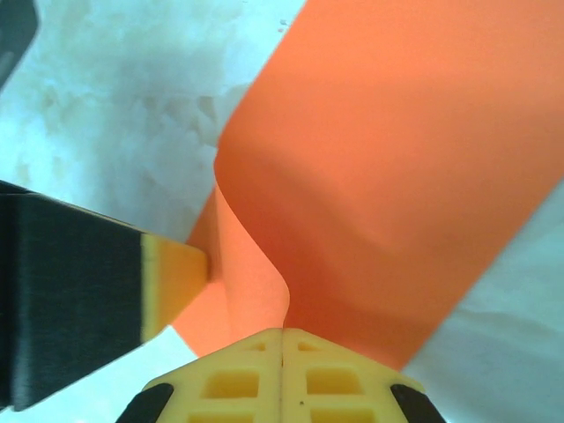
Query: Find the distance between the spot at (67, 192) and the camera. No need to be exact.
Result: 20 cm
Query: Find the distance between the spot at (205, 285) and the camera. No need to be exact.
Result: 14 cm
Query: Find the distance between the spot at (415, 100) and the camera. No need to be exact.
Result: 10 cm
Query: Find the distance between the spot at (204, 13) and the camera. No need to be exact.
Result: 15 cm
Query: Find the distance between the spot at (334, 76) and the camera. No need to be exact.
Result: 12 cm
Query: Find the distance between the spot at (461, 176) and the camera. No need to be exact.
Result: 10 cm
